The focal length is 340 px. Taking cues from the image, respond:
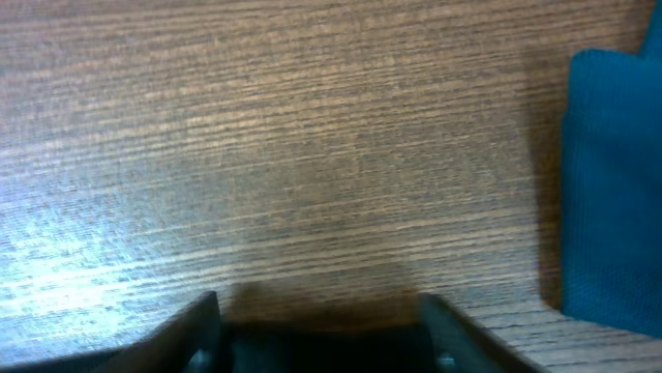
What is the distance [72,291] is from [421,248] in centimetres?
10.9

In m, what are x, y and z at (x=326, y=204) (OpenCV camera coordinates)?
(0.000, 0.006, 0.106)

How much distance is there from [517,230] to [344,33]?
86mm

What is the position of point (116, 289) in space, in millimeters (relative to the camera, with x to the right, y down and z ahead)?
(-66, 32, 103)

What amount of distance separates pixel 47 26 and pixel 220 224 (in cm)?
9.7

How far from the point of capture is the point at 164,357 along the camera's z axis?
0.197 feet

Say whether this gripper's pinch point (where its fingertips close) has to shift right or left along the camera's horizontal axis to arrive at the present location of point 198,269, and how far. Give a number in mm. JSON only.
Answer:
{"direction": "left", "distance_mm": 40}

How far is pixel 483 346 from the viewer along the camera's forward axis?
0.063 meters

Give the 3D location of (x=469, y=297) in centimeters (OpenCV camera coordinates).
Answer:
(4.3, 3.4, 10.1)

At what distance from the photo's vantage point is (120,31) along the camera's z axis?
0.119 metres

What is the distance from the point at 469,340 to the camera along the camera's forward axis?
6.6 cm

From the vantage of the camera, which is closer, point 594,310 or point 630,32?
point 594,310

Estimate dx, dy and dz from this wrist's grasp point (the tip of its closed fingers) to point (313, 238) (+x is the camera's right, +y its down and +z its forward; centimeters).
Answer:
(-0.4, -1.8, 1.0)

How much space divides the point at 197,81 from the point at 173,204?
43mm

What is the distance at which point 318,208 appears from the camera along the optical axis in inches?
4.18

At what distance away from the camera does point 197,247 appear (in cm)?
10.5

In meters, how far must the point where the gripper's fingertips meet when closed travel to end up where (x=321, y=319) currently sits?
0.008

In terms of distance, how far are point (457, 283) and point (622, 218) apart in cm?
4.9

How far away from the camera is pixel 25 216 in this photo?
0.354 feet

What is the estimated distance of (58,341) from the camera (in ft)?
0.332

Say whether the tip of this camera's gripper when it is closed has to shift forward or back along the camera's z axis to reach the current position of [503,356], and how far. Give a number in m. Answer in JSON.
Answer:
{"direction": "back", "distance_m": 0.035}

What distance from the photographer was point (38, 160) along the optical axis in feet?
0.364
